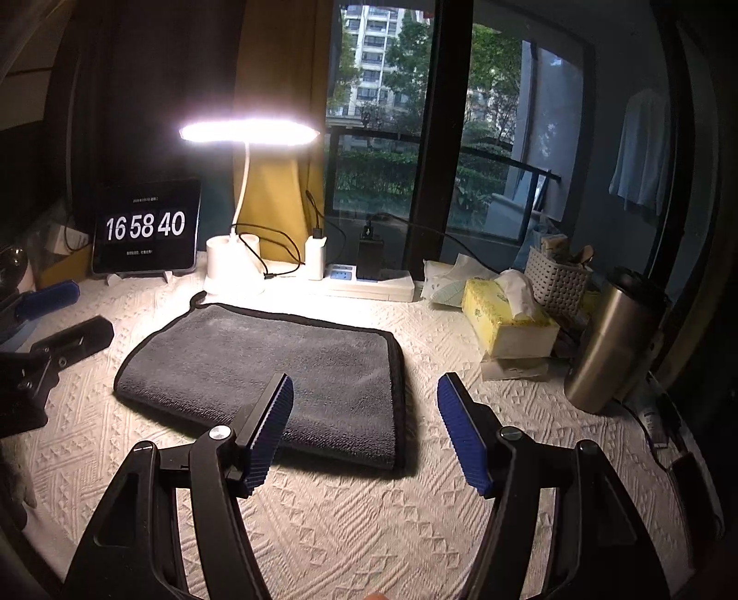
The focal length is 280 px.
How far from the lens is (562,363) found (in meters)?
0.327

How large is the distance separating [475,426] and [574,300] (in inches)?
17.32

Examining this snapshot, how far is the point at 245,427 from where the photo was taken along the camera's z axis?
0.255ft

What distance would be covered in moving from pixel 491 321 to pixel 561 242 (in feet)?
0.700

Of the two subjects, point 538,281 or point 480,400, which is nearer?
point 480,400

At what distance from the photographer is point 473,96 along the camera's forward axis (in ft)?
6.470

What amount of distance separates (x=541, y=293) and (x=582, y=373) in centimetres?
17.7

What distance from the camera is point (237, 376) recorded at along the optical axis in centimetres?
25.7

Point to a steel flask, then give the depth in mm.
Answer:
(608, 341), 216 mm

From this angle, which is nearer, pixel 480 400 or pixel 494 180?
pixel 480 400

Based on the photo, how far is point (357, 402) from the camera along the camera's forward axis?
24.5cm

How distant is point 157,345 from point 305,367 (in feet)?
0.595

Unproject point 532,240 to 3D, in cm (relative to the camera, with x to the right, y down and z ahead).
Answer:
(29.8, -10.9, 43.3)

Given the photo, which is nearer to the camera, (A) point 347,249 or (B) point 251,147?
(B) point 251,147

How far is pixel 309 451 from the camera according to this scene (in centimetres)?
20.0

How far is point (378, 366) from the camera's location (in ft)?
0.943

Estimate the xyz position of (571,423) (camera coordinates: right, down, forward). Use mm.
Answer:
(232, 136, 235)

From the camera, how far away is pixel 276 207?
435 millimetres

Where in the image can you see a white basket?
[555, 282]
